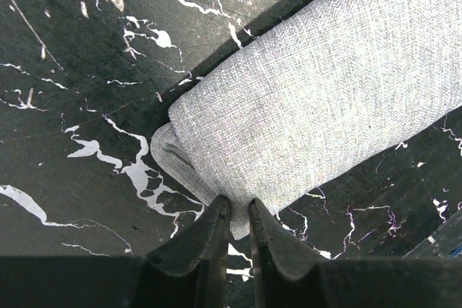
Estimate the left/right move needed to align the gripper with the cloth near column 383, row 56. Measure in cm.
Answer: right by 6.0
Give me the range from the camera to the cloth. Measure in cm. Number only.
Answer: 12.8
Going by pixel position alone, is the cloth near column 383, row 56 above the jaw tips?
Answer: yes
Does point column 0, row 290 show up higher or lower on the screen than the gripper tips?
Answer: lower
